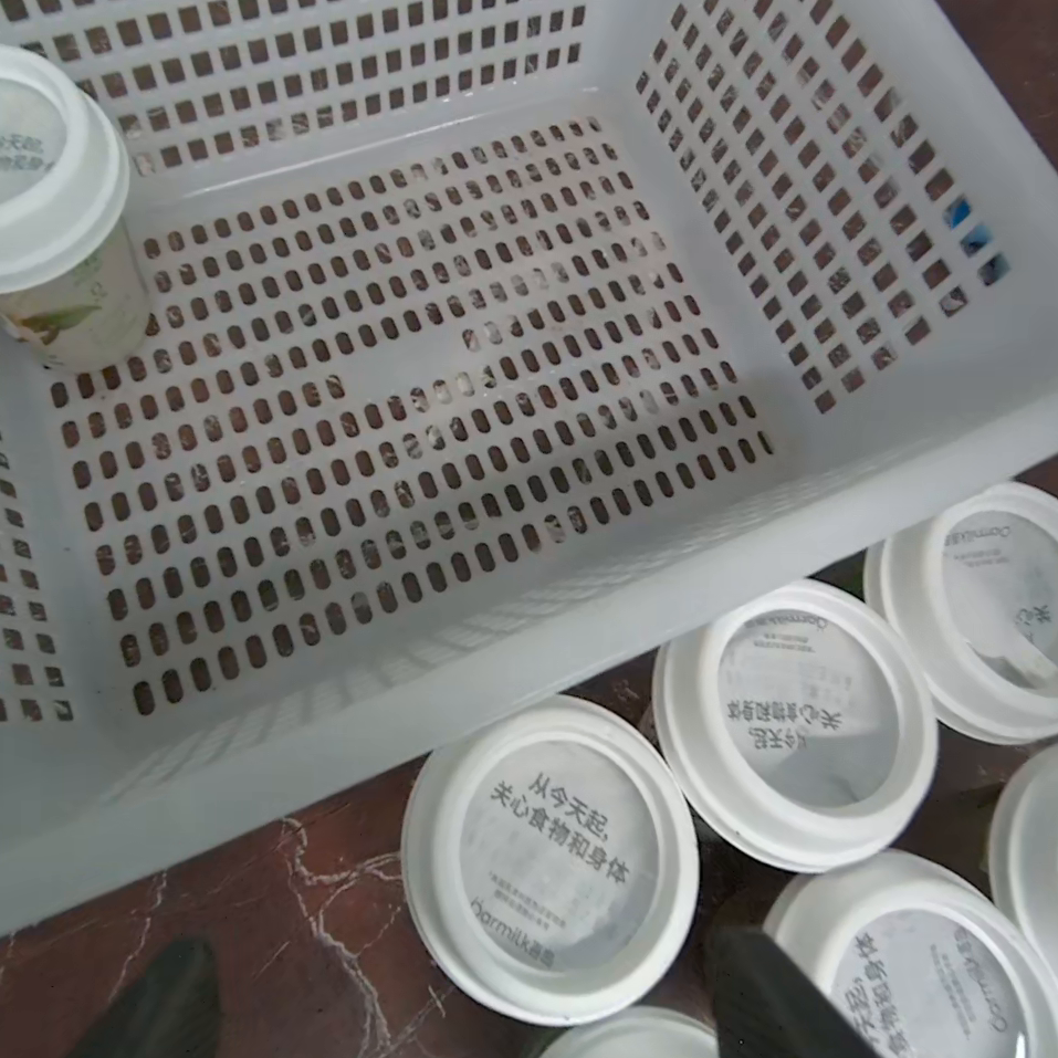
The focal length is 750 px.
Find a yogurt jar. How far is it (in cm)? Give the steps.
Location: (548, 855)
Endpoints: (418, 930), (686, 808)
Apparent size = sqrt((686 - 418)**2 + (930 - 808)**2) = 294 px
True size ~ 6.9 cm
Distance = focal length * true size / apparent size = 750 * 6.9 / 294 = 17.6 cm
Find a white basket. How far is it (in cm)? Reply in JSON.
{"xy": [600, 330], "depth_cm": 30.5}
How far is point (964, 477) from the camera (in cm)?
18.5
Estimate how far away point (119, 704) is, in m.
0.243
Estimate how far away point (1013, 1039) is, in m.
0.177
